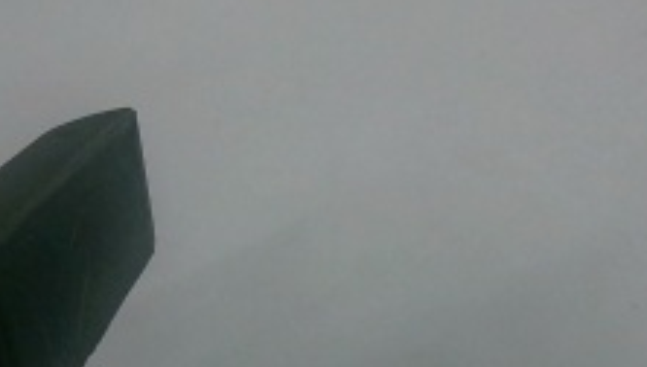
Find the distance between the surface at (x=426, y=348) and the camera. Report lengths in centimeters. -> 15 centimeters
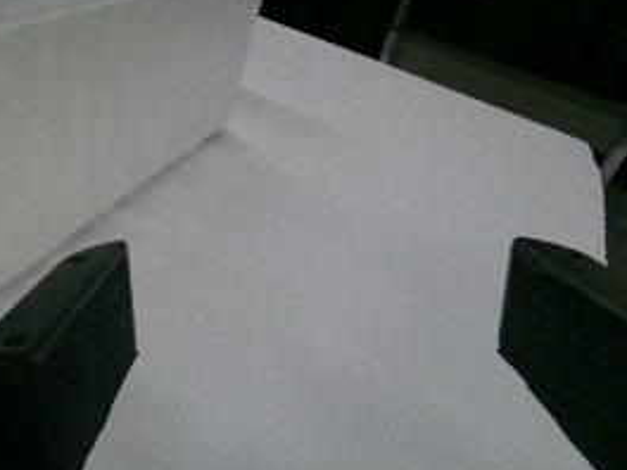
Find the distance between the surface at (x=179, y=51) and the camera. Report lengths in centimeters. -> 21 centimeters
